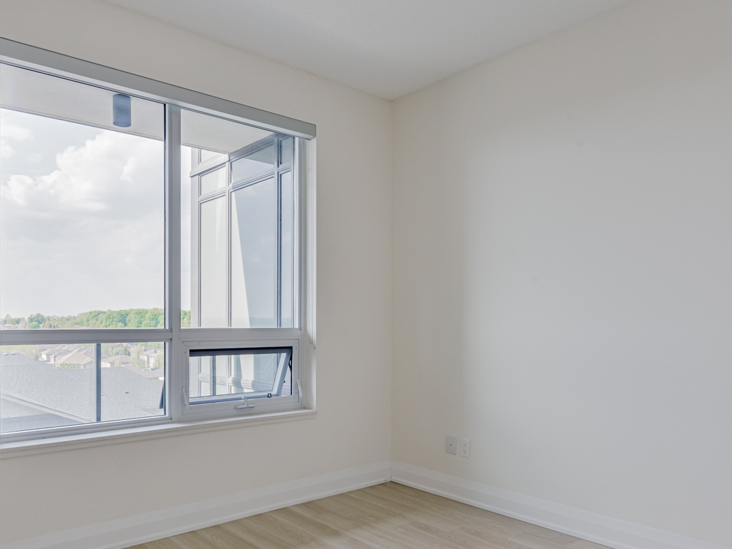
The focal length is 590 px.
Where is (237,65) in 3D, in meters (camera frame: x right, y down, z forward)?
(-0.76, -1.22, 3.54)

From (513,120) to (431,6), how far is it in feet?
2.82

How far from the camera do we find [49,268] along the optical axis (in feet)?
9.10

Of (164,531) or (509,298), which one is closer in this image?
(164,531)

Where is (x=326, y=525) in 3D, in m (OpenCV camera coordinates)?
(-0.22, 1.39, 3.18)

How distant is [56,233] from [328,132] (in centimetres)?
186

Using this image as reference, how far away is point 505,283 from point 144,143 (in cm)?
219

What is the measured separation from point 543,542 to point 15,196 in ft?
10.1

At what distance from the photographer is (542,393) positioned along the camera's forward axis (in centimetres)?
335

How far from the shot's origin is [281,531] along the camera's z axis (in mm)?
3082

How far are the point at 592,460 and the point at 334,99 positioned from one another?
2.73 meters

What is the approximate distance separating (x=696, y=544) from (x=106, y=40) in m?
3.71

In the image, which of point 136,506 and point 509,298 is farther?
point 509,298

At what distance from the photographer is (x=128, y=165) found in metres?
3.10

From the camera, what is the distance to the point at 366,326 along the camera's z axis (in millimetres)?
4125

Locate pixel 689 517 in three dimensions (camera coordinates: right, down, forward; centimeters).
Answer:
(149, 113, 272)

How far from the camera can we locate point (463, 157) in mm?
3884

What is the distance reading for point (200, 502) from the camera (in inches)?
123

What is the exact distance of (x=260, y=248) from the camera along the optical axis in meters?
3.75

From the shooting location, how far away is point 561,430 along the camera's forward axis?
3.24m
